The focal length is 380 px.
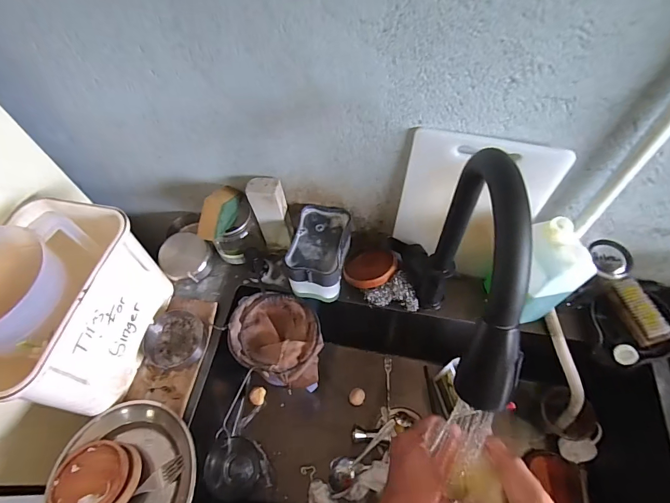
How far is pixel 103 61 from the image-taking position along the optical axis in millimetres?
496

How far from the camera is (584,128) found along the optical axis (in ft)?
1.511

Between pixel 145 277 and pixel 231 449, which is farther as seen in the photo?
pixel 231 449

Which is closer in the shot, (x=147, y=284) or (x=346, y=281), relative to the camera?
(x=147, y=284)

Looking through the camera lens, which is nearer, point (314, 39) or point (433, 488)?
point (314, 39)

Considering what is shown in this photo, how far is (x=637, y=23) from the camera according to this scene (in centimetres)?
36.2

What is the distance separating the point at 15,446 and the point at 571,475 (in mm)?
1092

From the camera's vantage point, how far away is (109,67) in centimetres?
50.3

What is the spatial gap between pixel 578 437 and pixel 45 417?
3.566 ft

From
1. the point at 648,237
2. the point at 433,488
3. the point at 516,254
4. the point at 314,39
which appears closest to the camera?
the point at 516,254

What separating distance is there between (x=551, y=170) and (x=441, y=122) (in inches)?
6.02

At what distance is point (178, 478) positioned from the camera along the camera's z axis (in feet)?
1.725

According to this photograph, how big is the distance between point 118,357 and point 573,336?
29.38 inches

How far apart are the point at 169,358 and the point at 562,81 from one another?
678mm

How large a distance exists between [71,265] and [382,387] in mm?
628

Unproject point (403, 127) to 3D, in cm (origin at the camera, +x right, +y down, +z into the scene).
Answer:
(8.8, -16.3, 50.0)

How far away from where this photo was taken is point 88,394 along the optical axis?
524mm

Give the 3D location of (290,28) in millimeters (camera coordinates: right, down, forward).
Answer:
(-50, -243, 413)

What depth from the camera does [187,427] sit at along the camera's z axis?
21.71 inches

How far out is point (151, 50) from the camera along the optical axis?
46.8 centimetres

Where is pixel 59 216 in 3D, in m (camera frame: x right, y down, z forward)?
(-0.393, -0.049, 0.523)

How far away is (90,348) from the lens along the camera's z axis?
510 millimetres

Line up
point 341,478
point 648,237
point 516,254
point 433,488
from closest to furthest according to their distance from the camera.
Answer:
point 516,254 → point 433,488 → point 648,237 → point 341,478
